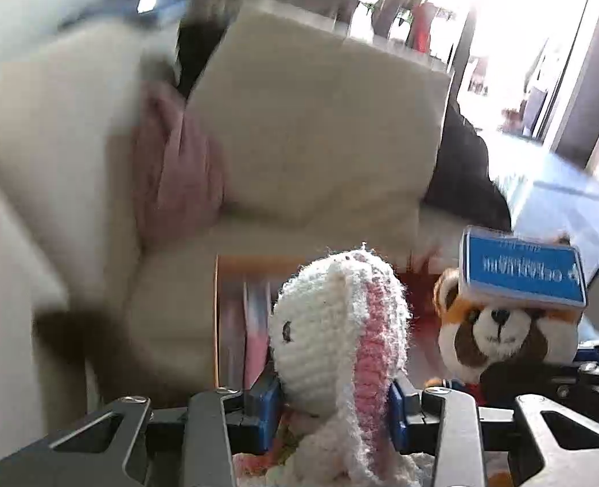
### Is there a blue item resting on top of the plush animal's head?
Yes, there is one on its head.

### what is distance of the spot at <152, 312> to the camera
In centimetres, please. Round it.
49

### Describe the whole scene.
A black gripper with blue pads is closed around a white and pink crocheted toy. A red panda plush with a blue card-like item on its head is to the right, and an open box is behind the crocheted toy. In the blurry background there is a cream sofa with a large cushion and a pink cloth-like item, and a bright area at the upper right.

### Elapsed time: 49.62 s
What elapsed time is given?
49.62 s

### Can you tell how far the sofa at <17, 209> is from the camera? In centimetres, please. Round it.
33

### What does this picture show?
A gripper holds a white and pink crocheted toy in front of a blurry cream sofa, with a red panda plush toy to the right.

